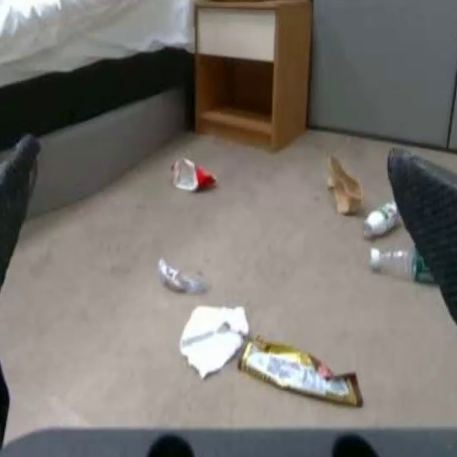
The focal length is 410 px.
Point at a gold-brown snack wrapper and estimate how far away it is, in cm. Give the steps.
Location: (280, 365)
Opposite edges: (296, 392), (310, 355)
Size in the image = √((310 − 296)² + (392 − 355)²) = 40 px
Actual size ≈ 6.2 cm
Depth = focal length × actual size ÷ size in the image = 410 × 6.2 ÷ 40 = 63.5 cm
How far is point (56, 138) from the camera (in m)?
1.128
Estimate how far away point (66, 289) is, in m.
0.875
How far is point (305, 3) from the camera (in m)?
1.567
